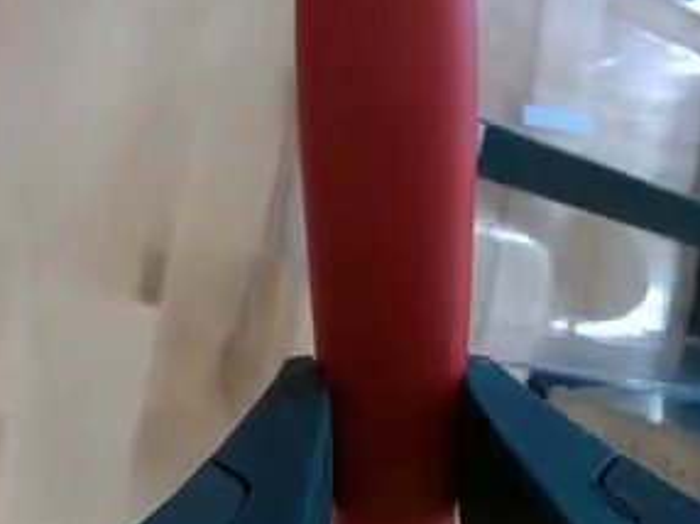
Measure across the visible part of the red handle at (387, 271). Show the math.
Physical size ~ 2.0 cm
Endpoints: (312, 271), (468, 271)
Size in pixels = 468 - 312 = 156 px
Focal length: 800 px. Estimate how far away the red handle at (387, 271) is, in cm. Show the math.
Depth = focal length * physical size / size in pixels = 800 * 2.0 / 156 = 10.3 cm
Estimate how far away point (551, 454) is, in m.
0.076
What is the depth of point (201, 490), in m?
0.069
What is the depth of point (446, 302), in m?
0.099
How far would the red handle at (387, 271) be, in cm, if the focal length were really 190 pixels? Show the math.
Depth = focal length * physical size / size in pixels = 190 * 2.0 / 156 = 2.4 cm
